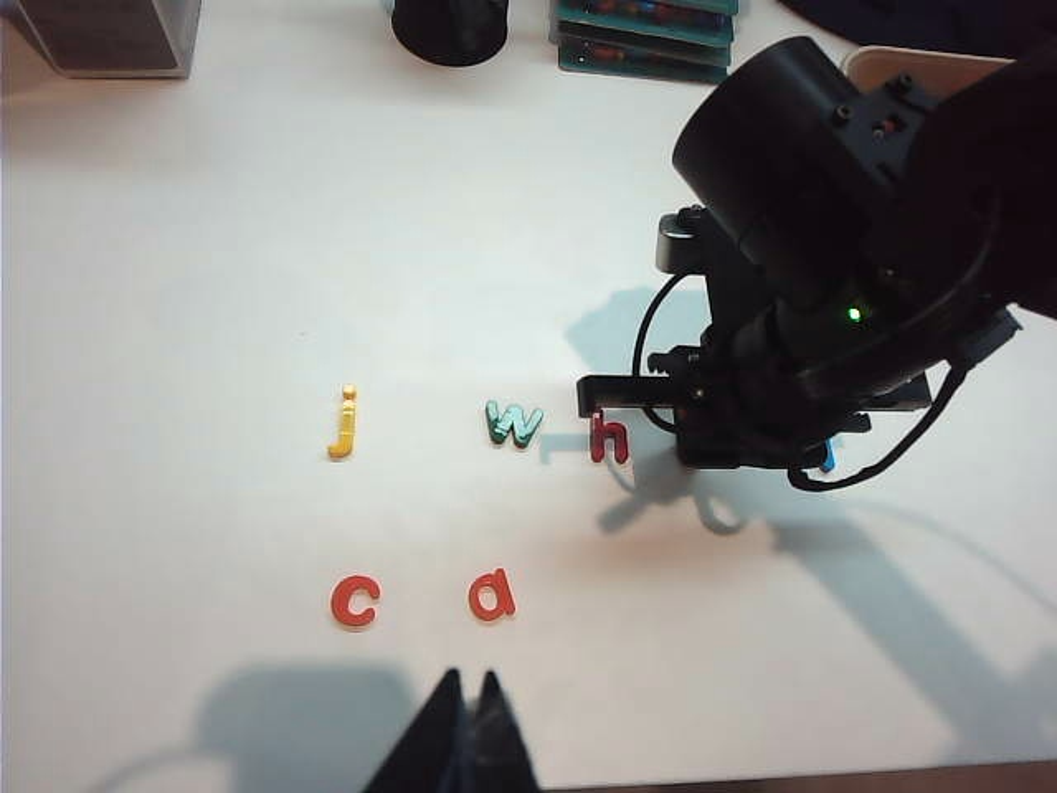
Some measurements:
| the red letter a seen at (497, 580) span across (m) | 0.021 |
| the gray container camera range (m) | 0.464 |
